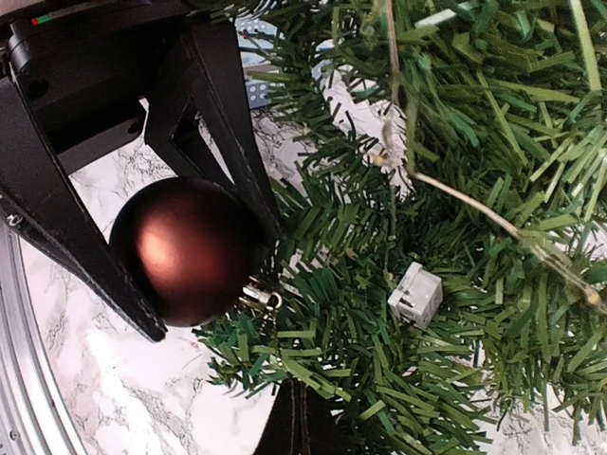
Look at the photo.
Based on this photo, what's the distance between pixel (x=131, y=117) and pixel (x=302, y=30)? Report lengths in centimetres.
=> about 7.3 cm
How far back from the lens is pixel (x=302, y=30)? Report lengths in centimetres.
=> about 9.5 cm
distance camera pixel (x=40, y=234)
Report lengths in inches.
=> about 3.3 in
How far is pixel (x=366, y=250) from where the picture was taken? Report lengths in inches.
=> about 5.6 in
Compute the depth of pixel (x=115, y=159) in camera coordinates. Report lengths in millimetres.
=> about 395 mm
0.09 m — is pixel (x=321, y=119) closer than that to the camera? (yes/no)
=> no
